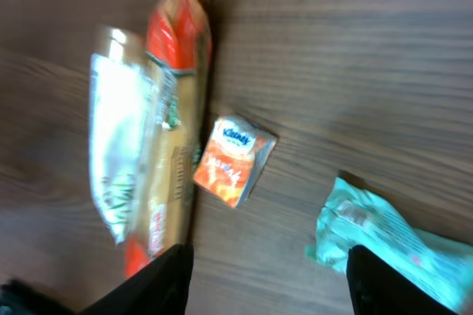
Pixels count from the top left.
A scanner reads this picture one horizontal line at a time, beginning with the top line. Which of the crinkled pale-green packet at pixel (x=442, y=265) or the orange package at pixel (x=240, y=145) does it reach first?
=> The orange package.
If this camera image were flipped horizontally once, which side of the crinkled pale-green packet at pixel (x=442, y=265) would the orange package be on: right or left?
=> Right.
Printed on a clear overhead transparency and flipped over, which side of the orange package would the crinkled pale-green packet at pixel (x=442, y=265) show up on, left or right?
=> Left.
